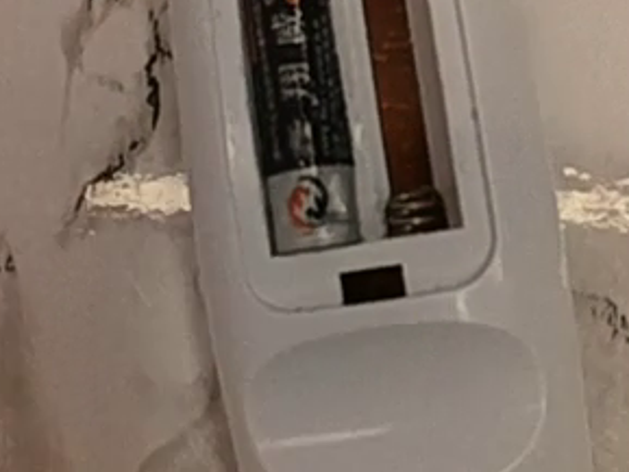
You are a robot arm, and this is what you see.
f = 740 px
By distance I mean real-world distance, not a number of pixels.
Next, the distance between the spot at x=460, y=329 and the spot at x=103, y=177.
Estimated: 2 in.
The spot at x=177, y=281 — depth?
Close to 4 in.
Where along the depth axis is the spot at x=453, y=133, counting from the camera?
3 in, roughly.
Tell me the distance from the viewpoint to the spot at x=455, y=444.
About 3 in from the camera.
Find the depth of the spot at x=381, y=251.
Somewhere near 3 in.
